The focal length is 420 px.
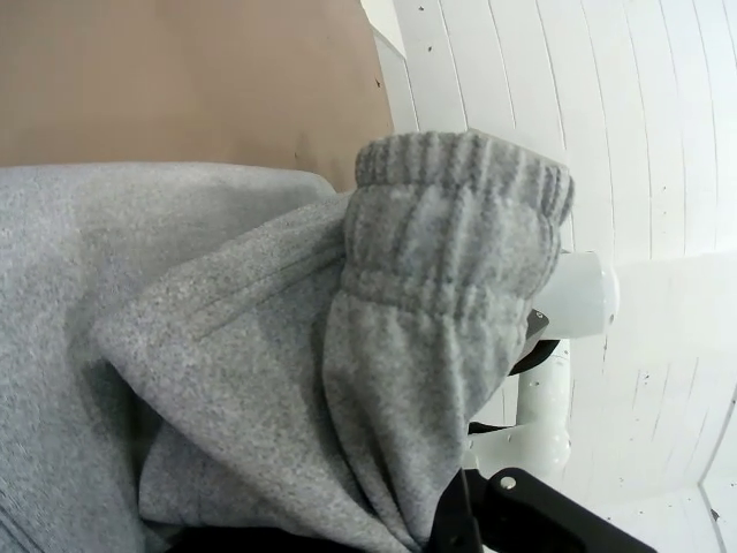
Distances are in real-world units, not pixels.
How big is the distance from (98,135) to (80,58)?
0.030 m

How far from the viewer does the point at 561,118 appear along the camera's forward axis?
1.422 meters

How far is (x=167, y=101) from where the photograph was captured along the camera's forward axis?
0.493 ft

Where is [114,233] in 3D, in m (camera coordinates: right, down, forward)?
(-0.083, -0.016, 0.119)

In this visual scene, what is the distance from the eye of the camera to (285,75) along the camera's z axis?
0.271 m

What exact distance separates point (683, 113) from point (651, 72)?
22.8 centimetres

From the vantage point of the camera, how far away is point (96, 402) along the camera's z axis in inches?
3.93

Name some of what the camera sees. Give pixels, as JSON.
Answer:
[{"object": "training pants", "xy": [449, 220]}]

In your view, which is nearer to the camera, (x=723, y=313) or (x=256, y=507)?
(x=256, y=507)

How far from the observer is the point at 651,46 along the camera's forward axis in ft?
3.887

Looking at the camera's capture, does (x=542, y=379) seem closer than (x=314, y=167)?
No

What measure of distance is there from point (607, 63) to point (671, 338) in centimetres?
135.2

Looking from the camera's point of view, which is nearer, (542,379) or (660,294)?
(542,379)

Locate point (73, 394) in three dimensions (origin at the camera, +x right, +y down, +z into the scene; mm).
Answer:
(-83, 32, 94)

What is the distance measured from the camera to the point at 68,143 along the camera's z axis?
0.333 feet

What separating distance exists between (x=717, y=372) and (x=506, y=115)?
1.831 meters

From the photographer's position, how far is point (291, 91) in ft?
0.919

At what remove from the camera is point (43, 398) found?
8.4 centimetres
